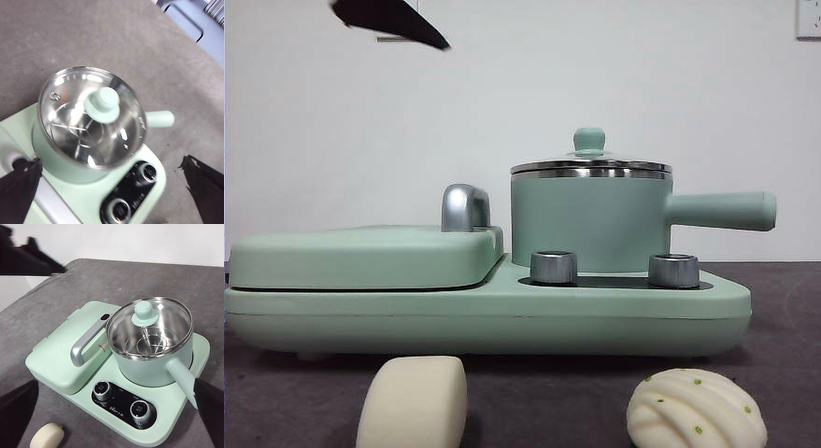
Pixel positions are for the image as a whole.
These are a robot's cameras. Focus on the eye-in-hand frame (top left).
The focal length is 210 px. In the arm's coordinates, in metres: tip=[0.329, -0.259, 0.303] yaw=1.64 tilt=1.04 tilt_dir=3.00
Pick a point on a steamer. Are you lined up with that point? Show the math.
Steamer: at (54, 159)
Going straight down, the gripper lands at: (69, 215)
Gap right in the image ≈ -0.026 m
Gap up in the image ≈ 0.064 m
Image right, in the arm's axes = (cos(yaw), sin(yaw)) = (cos(1.64), sin(1.64)) = (-0.069, 0.998)
Image up, in the arm's axes = (-sin(yaw), cos(yaw)) = (-0.998, -0.069)
Move = gap right * image right + gap up * image up = -0.026 * (-0.069, 0.998) + 0.064 * (-0.998, -0.069) = (-0.062, -0.030) m
Goal = tip + move = (0.329, -0.259) + (-0.062, -0.030) = (0.267, -0.289) m
Length of the move = sqrt((-0.062)^2 + (-0.030)^2) = 0.069 m
Lined up (within 0.02 m)? 0.069 >= 0.02, so no
